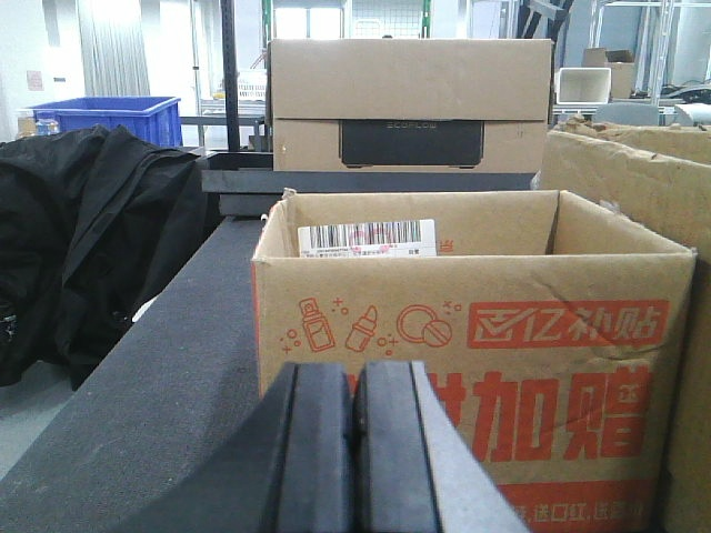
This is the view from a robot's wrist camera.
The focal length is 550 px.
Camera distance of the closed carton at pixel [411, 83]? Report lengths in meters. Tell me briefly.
Measured from the camera, the closed carton at pixel [411, 83] is 0.894 meters away.
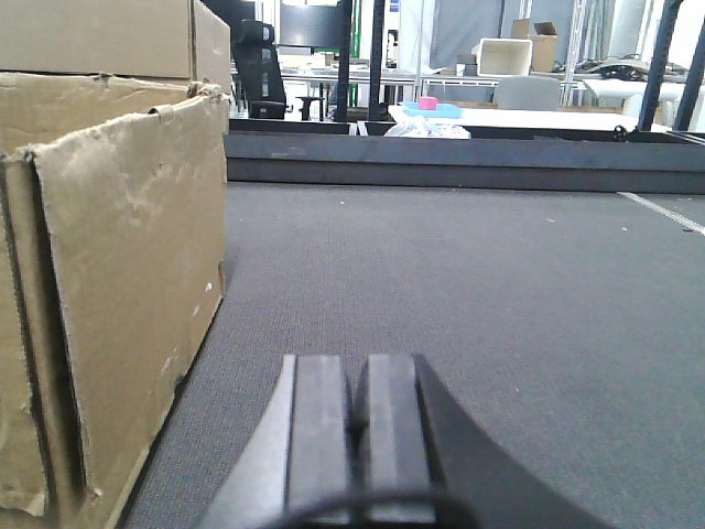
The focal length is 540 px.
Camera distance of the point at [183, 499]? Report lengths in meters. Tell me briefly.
Measured from the camera, the point at [183, 499] is 0.290 meters away.
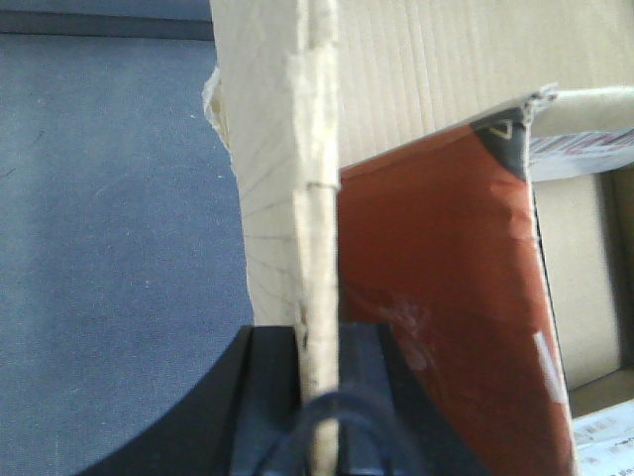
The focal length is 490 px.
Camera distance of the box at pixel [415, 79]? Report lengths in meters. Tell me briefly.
Measured from the camera, the box at pixel [415, 79] is 0.284 meters away.
